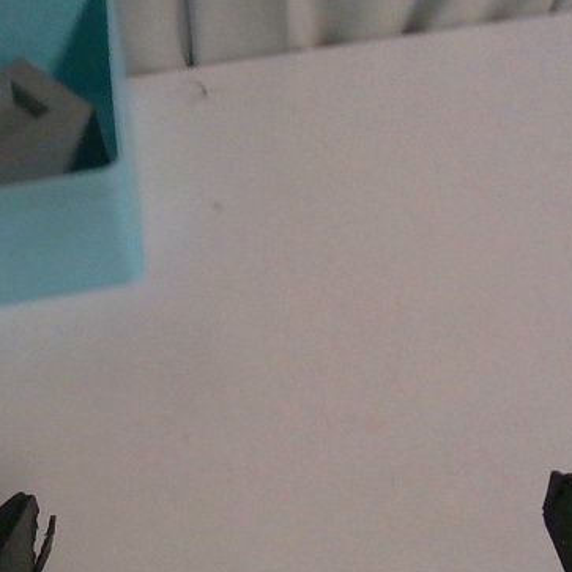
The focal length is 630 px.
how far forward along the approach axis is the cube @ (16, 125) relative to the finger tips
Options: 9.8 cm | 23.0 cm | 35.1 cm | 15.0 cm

35.1 cm

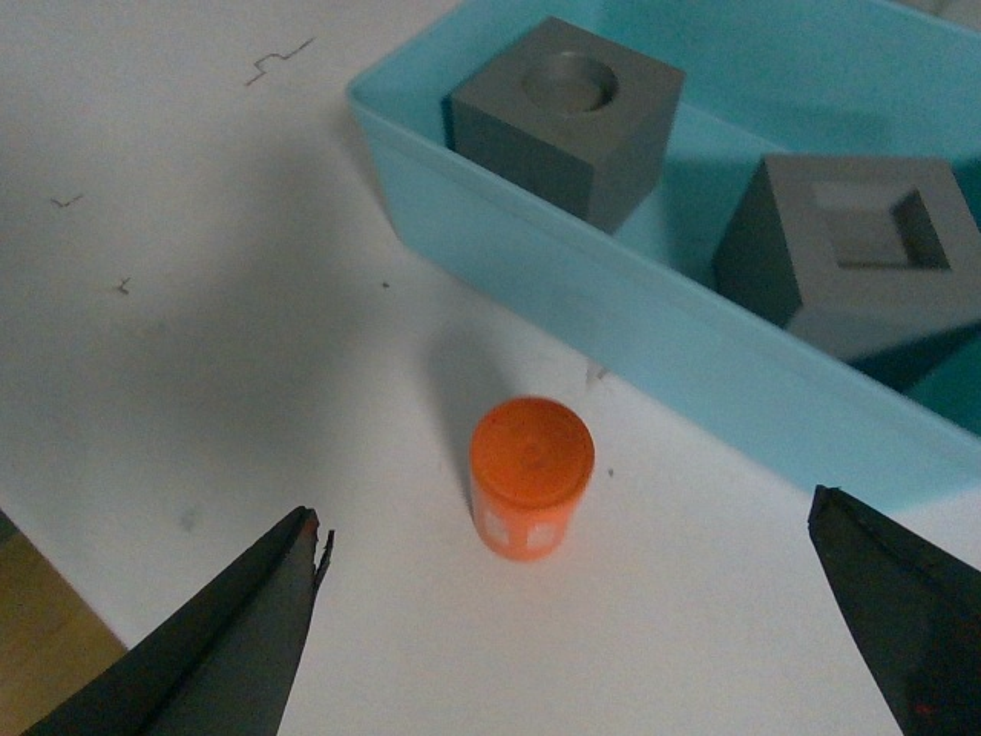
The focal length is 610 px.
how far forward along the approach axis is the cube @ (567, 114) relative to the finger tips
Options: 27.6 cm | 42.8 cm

27.6 cm

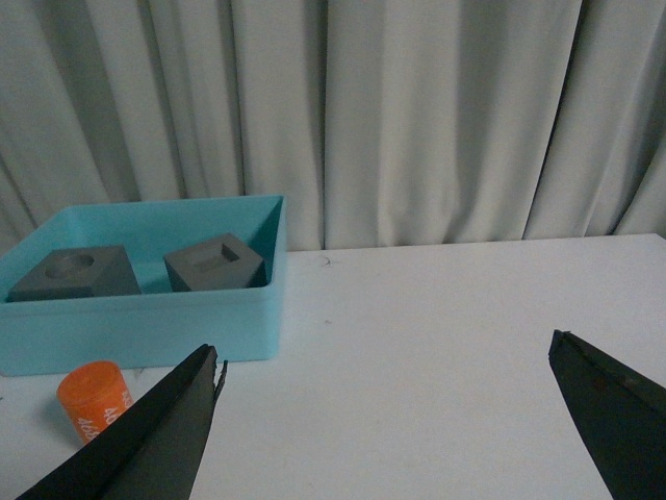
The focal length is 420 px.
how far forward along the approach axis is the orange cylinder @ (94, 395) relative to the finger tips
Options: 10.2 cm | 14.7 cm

14.7 cm

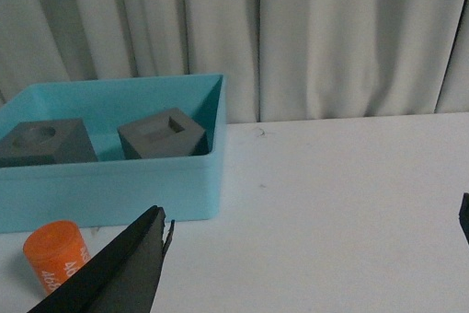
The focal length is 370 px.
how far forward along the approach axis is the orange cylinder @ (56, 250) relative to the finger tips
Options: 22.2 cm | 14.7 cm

14.7 cm

